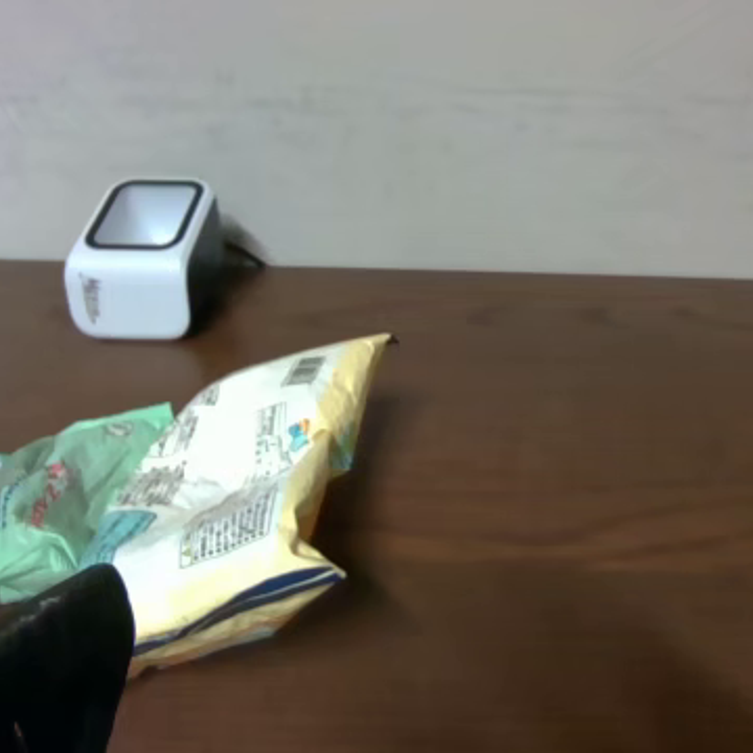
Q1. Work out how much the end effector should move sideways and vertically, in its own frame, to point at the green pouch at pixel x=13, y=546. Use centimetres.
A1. left: 18.3cm and down: 10.7cm

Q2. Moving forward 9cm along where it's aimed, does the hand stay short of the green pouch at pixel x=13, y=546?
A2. yes

